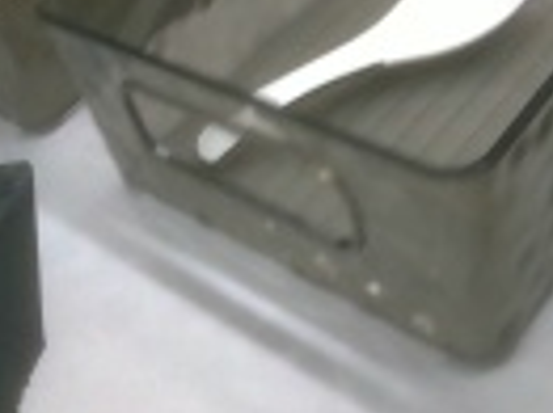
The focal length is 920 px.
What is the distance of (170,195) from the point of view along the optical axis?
301mm

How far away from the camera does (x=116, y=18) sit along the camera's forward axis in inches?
11.59

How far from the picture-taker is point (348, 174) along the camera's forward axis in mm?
212

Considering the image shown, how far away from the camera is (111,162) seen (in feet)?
1.093

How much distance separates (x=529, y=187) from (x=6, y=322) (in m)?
0.153

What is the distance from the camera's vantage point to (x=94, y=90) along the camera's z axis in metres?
0.279

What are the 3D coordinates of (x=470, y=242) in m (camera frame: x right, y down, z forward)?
(0.043, 0.008, 0.205)

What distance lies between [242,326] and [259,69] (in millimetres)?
117

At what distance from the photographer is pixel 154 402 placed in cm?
26.0

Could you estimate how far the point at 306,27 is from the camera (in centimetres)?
35.9

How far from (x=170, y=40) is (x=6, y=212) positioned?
242 millimetres

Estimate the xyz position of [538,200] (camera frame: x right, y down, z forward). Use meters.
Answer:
(0.061, -0.002, 0.219)

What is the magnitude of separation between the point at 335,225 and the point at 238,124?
0.058 meters

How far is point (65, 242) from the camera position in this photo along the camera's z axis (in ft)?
1.017

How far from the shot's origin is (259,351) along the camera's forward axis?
10.38 inches

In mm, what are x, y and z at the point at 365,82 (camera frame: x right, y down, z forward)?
(31, -45, 328)
